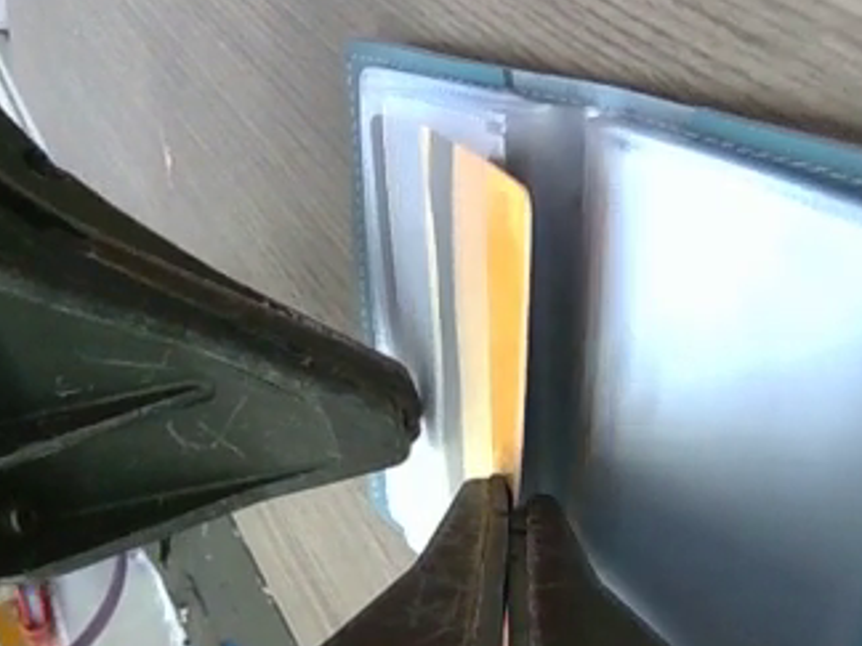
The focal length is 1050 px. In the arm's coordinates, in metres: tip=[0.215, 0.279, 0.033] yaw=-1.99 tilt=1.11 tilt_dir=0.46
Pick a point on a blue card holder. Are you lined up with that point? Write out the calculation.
Blue card holder: pixel (834, 370)
Where the gripper would land if it went straight down: (589, 488)
Error right in the picture ≈ 0.047 m
Error up in the picture ≈ 0.030 m
Picture right, in the arm's axes = (cos(yaw), sin(yaw)) = (cos(-1.99), sin(-1.99)) = (-0.407, -0.913)
Picture up, in the arm's axes = (-sin(yaw), cos(yaw)) = (0.913, -0.407)
Move = error right * picture right + error up * picture up = 0.047 * (-0.407, -0.913) + 0.030 * (0.913, -0.407) = (0.008, -0.055) m
Target = tip + move = (0.215, 0.279) + (0.008, -0.055) = (0.223, 0.224) m
Distance to move = sqrt(0.008^2 + (-0.055)^2) = 0.056 m
Lined up (within 0.02 m)? 0.056 >= 0.02, so no
